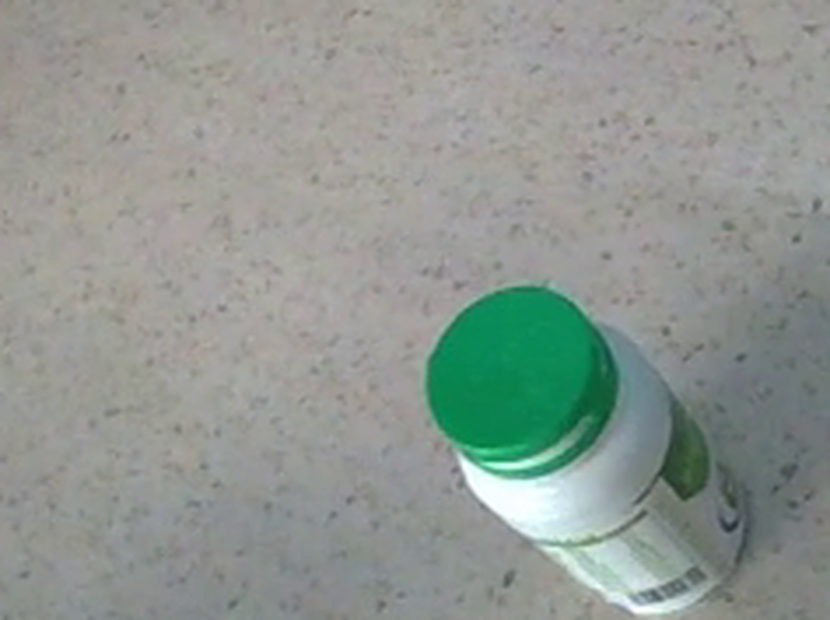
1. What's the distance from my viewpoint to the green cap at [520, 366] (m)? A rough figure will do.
Approximately 0.29 m.
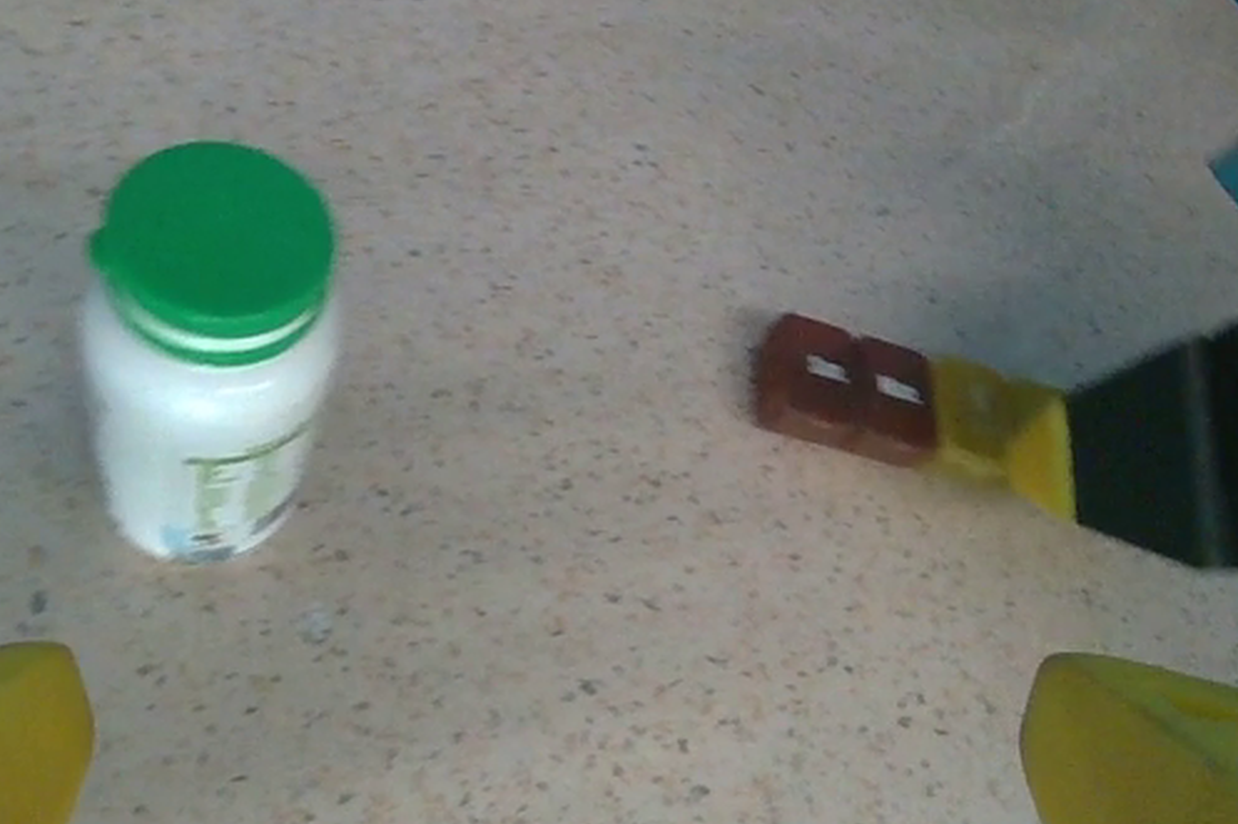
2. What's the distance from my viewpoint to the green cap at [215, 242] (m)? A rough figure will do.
Approximately 0.17 m.
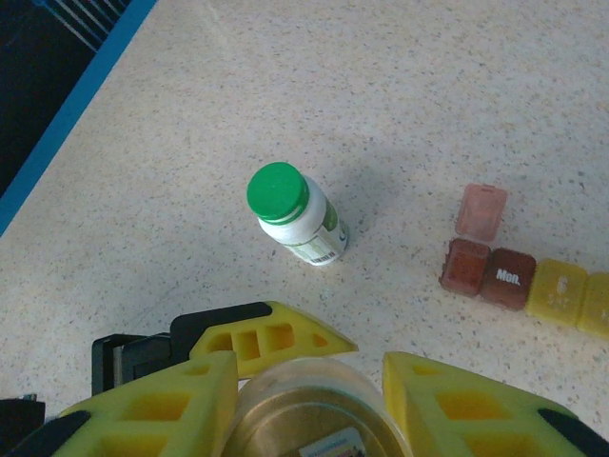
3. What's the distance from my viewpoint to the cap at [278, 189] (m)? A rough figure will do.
Approximately 0.24 m.
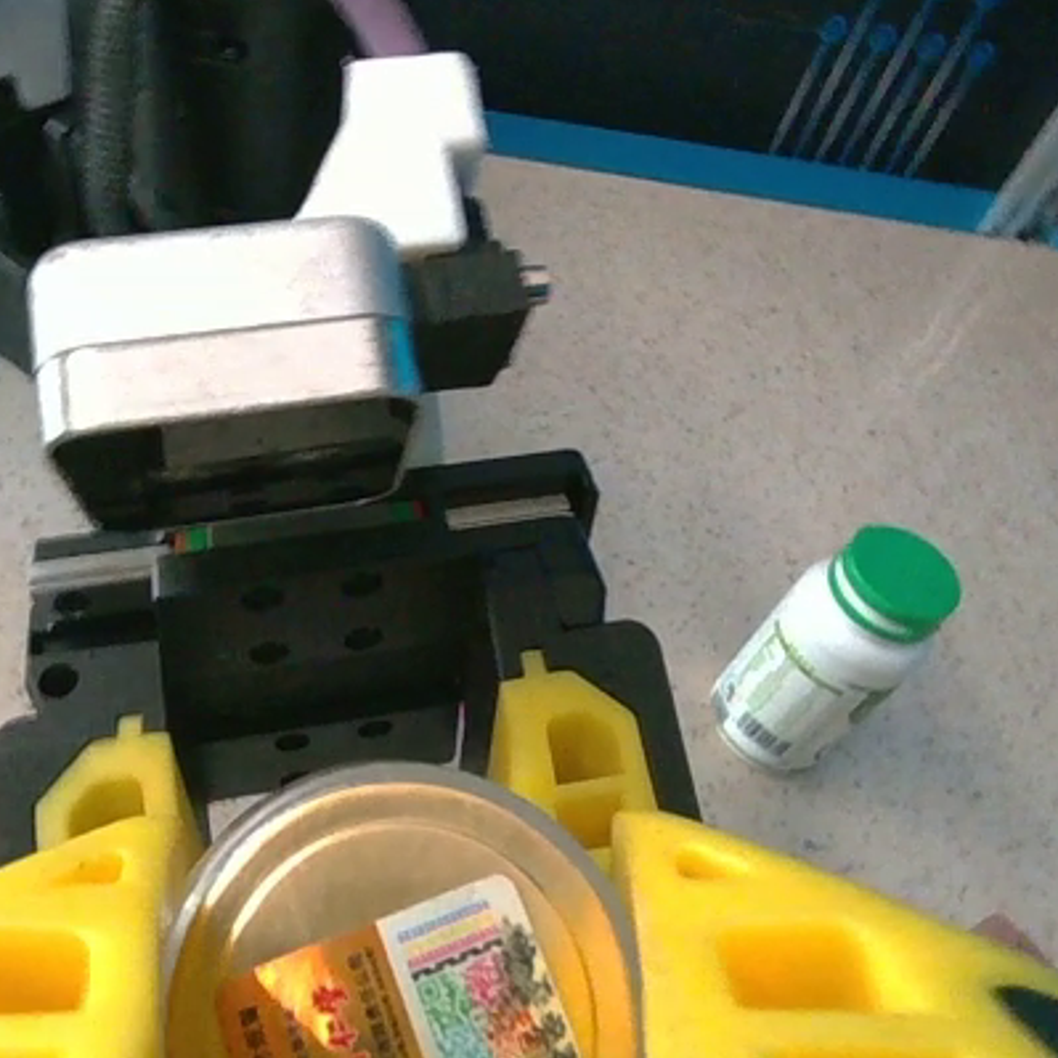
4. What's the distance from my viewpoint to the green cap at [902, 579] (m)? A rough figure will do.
Approximately 0.34 m.
